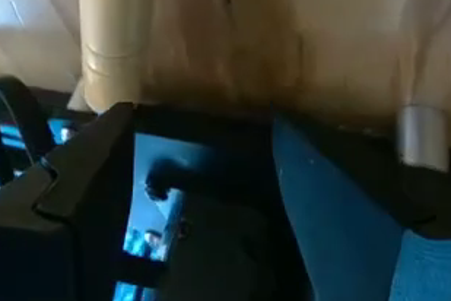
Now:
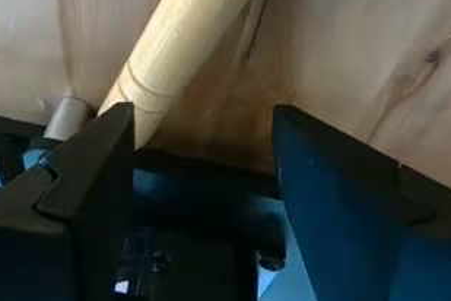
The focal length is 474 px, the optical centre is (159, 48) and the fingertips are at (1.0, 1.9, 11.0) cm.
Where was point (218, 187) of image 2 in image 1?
[243, 144]
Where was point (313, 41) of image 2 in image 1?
out of view
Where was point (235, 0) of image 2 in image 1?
out of view
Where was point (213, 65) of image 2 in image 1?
[198, 16]
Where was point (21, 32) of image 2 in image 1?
[24, 11]
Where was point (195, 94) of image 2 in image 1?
[198, 50]
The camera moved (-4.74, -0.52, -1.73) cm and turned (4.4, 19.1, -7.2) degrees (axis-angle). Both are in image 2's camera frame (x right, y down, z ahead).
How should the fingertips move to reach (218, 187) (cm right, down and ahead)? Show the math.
In image 1: (243, 144)
Lens distortion: small
Corrected for the turn = (243, 144) rotated by (-4.4, -19.1, 7.2) degrees = (69, 183)
Shift in x = 69 − 218 = -149 px
Pixels from centre = 69 − 159 = -90 px
Depth = (focal length × move right − pixels from centre × move ahead) / shift = (474 × (-4.74) − (-90) × (-1.73)) / (-149) = (-2246.76 − 155.7) / (-149) = -2402.46 / (-149) = 16.1 cm
Right of the camera = (x − centre x) × depth / focal length = (218 − 159) × 16.1 / 474 = 2.0 cm
Down from the camera = (y − centre y) × depth / focal length = (187 − 48) × 16.1 / 474 = 4.7 cm
Offset = (right, down, depth) − fingertips = (2.0, 4.7, 16.1) − (1.0, 1.9, 11.0) = (1.0, 2.8, 5.1) cm
Between the fingers? no
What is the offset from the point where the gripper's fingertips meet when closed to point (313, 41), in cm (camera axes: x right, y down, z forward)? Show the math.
In image 1: out of view, so can't triangulate
Depth ≈ 12.8 cm
Right of the camera = (x − centre x) × depth / focal length = (313 − 159) × 12.8 / 474 = 4.2 cm
Down from the camera = (y − centre y) × depth / focal length = (41 − 48) × 12.8 / 474 = -0.2 cm
Offset = (right, down, depth) − fingertips = (4.2, -0.2, 12.8) − (1.0, 1.9, 11.0) = (3.2, -2.1, 1.8) cm
Between the fingers? no
